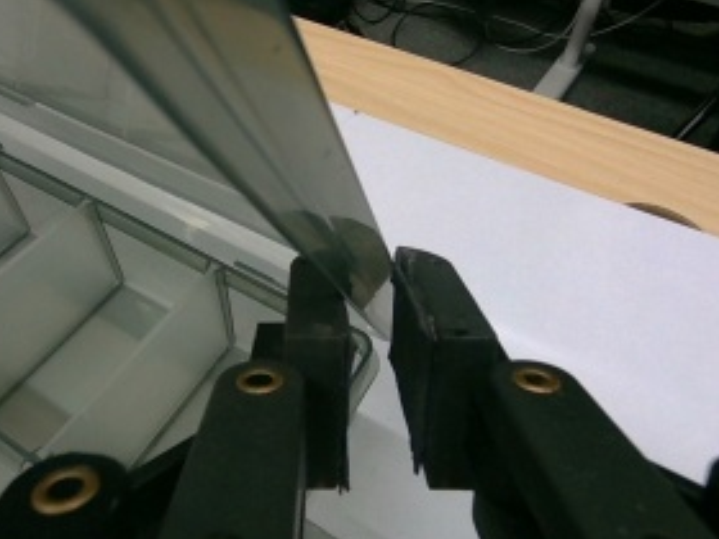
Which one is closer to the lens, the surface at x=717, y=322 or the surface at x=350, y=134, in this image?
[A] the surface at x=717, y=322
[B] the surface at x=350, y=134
A
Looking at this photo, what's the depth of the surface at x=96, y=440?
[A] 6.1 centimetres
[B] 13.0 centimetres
B
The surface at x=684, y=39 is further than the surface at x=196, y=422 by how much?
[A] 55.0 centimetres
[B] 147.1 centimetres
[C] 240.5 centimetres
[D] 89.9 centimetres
B
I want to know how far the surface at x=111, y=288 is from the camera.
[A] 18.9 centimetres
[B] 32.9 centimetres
A
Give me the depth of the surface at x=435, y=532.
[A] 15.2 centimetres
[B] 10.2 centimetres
A
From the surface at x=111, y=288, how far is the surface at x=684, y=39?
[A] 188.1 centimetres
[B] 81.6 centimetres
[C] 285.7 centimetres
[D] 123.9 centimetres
A
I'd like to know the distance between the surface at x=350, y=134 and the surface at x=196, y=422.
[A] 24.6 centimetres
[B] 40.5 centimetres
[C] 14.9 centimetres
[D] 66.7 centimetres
C
